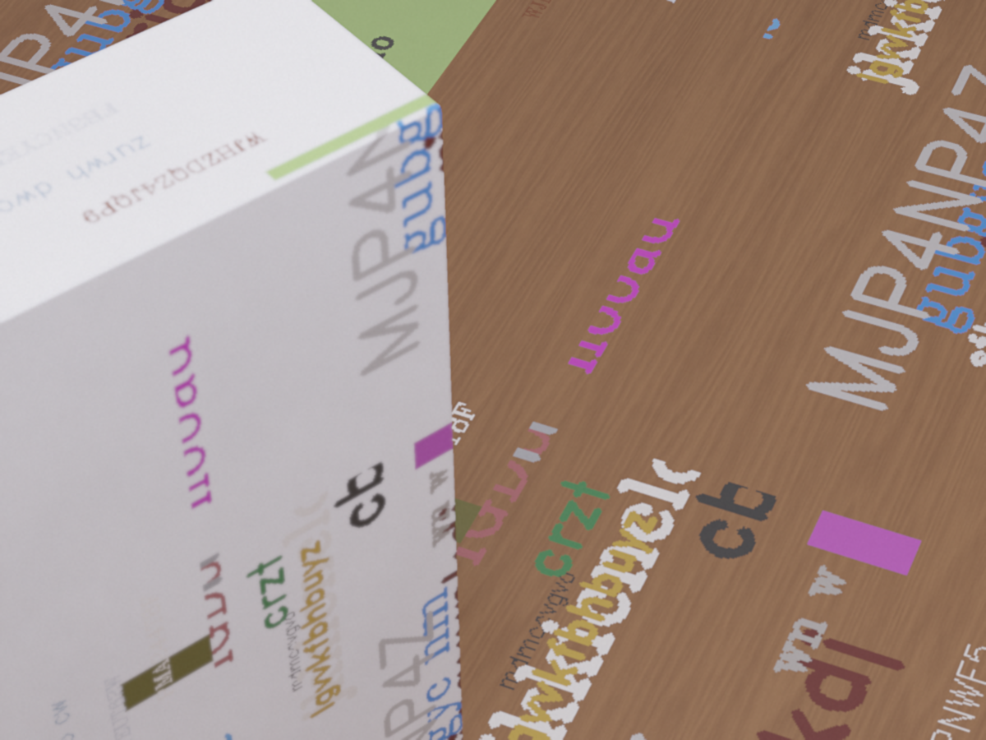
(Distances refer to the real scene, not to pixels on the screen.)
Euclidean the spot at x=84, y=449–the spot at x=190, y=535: 4 cm
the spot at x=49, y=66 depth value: 95 cm
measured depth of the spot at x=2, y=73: 95 cm
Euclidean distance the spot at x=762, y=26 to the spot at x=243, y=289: 53 cm
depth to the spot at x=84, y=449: 46 cm
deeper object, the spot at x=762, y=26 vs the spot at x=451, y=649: the spot at x=762, y=26
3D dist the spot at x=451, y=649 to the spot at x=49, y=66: 44 cm
